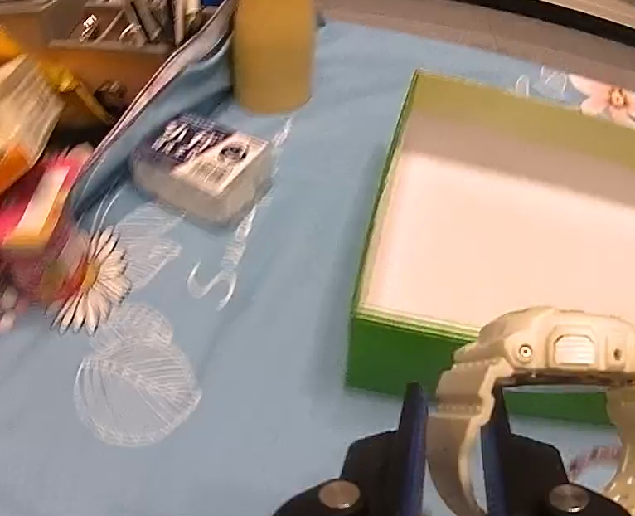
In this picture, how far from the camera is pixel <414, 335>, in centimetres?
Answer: Looks like 20.6 centimetres.
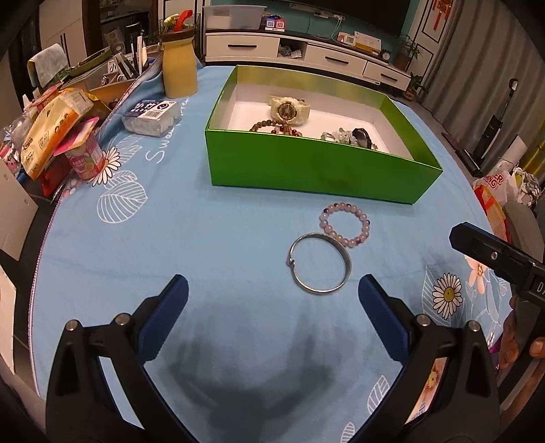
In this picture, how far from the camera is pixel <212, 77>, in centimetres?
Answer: Looks like 39.5 centimetres.
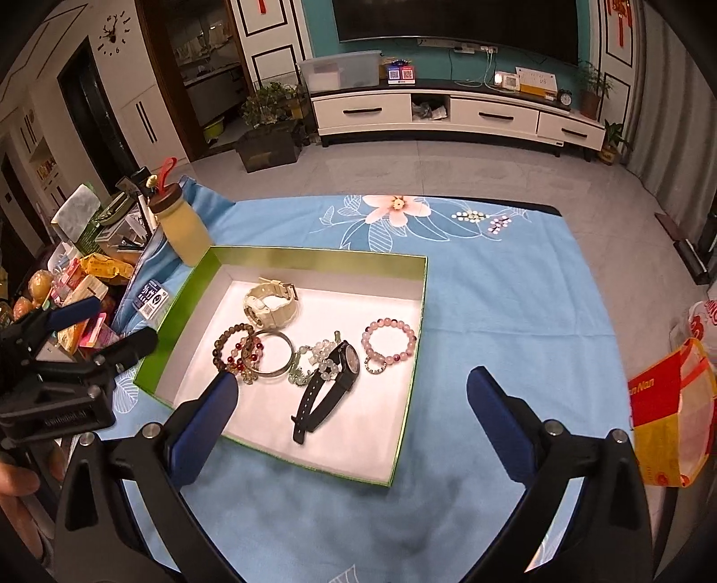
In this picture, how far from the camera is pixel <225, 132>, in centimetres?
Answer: Looks like 258.8 centimetres.
